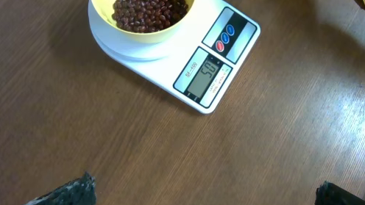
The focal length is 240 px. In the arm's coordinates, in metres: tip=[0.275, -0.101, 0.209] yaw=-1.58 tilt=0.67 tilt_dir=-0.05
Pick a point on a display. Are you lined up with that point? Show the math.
Display: at (208, 72)
Where the gripper would land if lowered vertically: (202, 171)
Error right in the image ~ 0.007 m
Error up in the image ~ 0.129 m
Image right, in the arm's axes = (cos(yaw), sin(yaw)) = (cos(-1.58), sin(-1.58)) = (-0.009, -1.000)
Image up, in the arm's axes = (-sin(yaw), cos(yaw)) = (1.000, -0.009)
Move = error right * image right + error up * image up = 0.007 * (-0.009, -1.000) + 0.129 * (1.000, -0.009) = (0.129, -0.008) m
Target = tip + move = (0.275, -0.101) + (0.129, -0.008) = (0.404, -0.109) m
Distance to move = sqrt(0.129**2 + (-0.008)**2) = 0.129 m
Lined up (within 0.02 m)? 0.129 >= 0.02, so no
